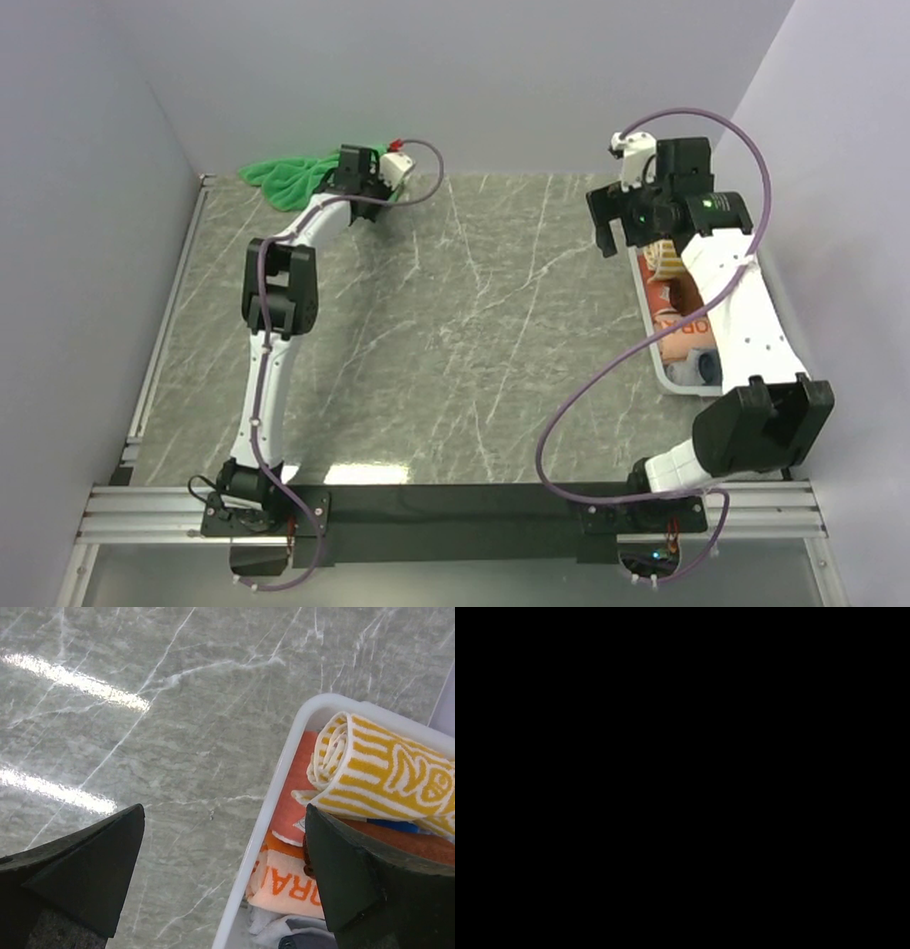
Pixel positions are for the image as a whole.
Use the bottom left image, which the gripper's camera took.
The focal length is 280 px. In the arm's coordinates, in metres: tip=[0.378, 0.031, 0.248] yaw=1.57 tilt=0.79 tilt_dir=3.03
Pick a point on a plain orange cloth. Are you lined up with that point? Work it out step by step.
Plain orange cloth: pixel (298, 813)
Where the gripper would land if it went straight down: (210, 773)
Error right in the picture ~ 0.099 m
Error up in the picture ~ -0.041 m
Picture right, in the arm's axes = (cos(yaw), sin(yaw)) = (cos(1.57), sin(1.57)) = (0.001, 1.000)
Picture up, in the arm's axes = (-sin(yaw), cos(yaw)) = (-1.000, 0.001)
Move = error right * picture right + error up * picture up = 0.099 * (0.001, 1.000) + (-0.041) * (-1.000, 0.001) = (0.041, 0.099) m
Target = tip + move = (0.378, 0.031) + (0.041, 0.099) = (0.419, 0.130) m
Length of the move = sqrt(0.041**2 + 0.099**2) = 0.107 m
Lined up (within 0.02 m)? 0.107 >= 0.02, so no
